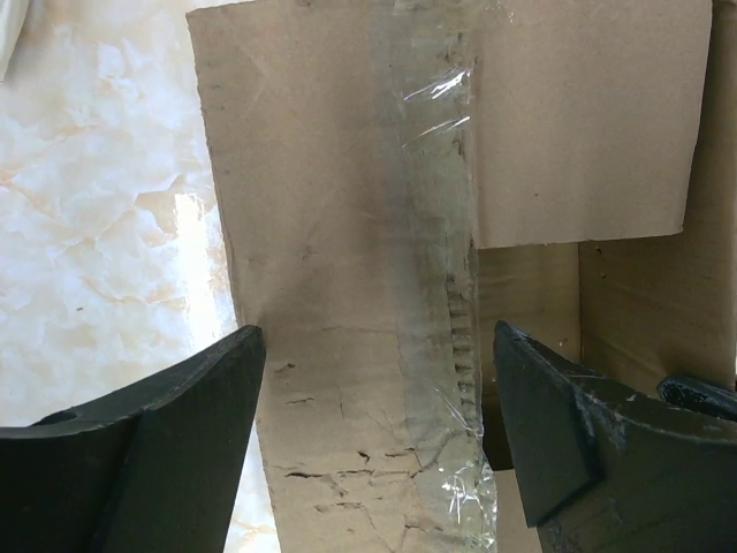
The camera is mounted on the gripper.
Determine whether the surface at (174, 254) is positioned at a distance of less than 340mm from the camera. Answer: yes
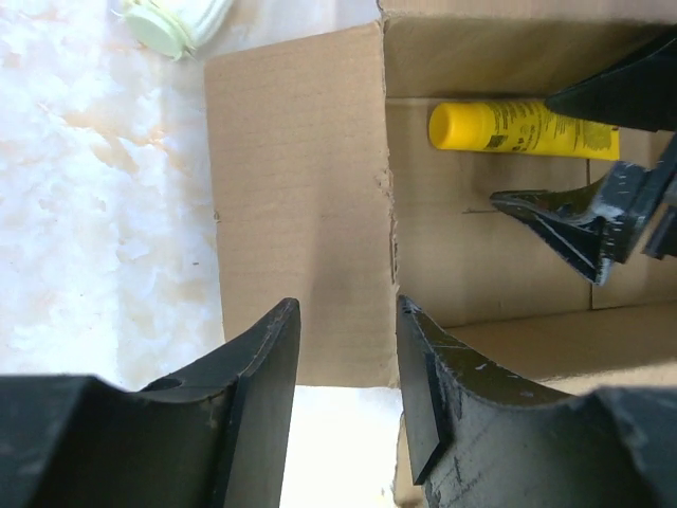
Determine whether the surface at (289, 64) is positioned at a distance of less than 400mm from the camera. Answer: yes
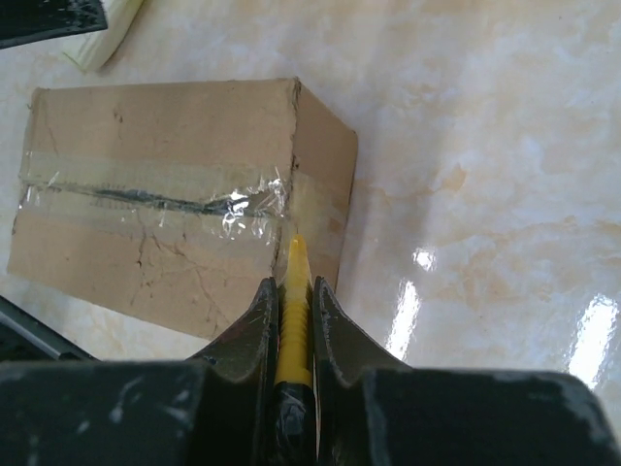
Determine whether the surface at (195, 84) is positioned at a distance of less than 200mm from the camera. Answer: no
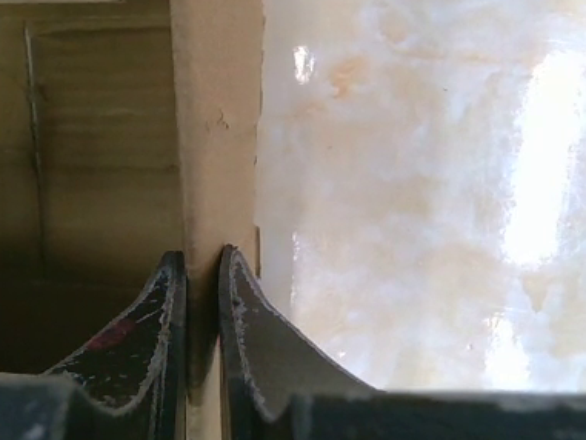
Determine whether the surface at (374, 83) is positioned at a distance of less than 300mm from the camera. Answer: yes
